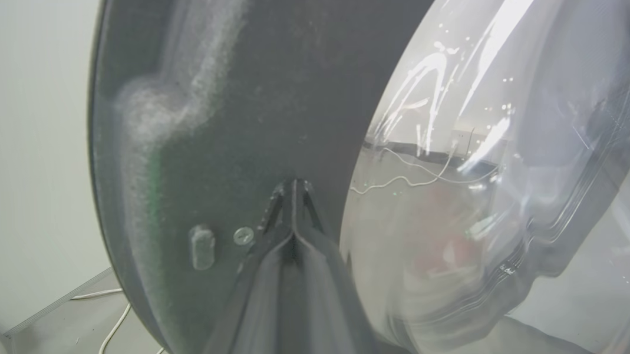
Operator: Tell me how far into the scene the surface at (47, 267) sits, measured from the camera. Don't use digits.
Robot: six hundred eighty-seven millimetres
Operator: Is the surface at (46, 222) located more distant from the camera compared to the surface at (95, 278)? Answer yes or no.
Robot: no
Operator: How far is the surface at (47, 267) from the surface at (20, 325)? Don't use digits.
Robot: one hundred eighty-eight millimetres
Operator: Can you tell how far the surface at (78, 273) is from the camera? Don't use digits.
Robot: seven hundred forty-six millimetres
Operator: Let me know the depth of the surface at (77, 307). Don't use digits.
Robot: seven hundred eighty millimetres
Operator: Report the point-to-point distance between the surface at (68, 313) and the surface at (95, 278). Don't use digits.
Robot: one hundred seventeen millimetres
